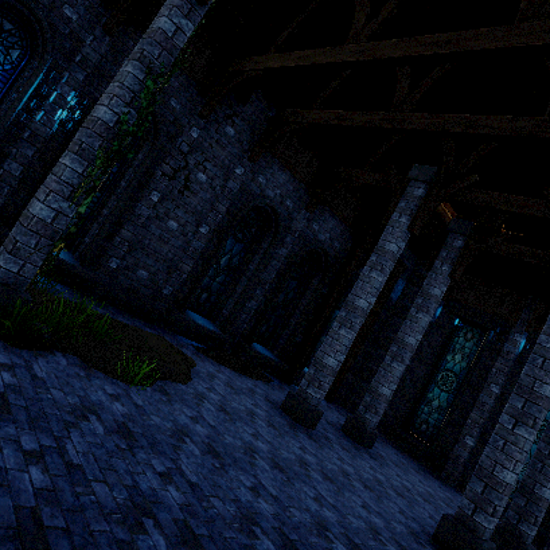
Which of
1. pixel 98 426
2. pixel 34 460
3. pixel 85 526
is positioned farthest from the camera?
pixel 98 426

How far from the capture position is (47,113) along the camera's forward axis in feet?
26.8

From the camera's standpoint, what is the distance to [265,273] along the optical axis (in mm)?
13830

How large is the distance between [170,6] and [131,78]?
49.0 inches

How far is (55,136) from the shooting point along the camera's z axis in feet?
27.8

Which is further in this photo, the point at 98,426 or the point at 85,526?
the point at 98,426

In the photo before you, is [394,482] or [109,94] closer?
[109,94]

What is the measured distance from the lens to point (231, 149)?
37.8ft

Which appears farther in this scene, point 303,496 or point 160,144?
point 160,144

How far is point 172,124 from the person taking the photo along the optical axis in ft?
33.2

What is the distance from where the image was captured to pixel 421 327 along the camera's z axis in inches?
533

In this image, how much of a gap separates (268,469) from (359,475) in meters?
3.80

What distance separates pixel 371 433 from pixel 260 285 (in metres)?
5.20

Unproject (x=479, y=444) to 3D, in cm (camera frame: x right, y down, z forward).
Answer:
(666, 547, 1620)

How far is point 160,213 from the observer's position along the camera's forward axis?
423 inches

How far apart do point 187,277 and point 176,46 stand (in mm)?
7110

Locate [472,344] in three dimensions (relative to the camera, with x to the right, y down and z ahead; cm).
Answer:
(726, 244, 1766)

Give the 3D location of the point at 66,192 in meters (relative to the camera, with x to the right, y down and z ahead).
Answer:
(-2.88, -1.13, 5.52)

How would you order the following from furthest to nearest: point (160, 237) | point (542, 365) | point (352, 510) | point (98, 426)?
point (160, 237) → point (542, 365) → point (352, 510) → point (98, 426)

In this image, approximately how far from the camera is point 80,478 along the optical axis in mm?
3767

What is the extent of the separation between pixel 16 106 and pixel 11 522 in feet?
24.8

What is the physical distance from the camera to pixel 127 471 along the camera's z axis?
4.33 meters

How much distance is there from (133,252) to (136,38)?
5.10 metres
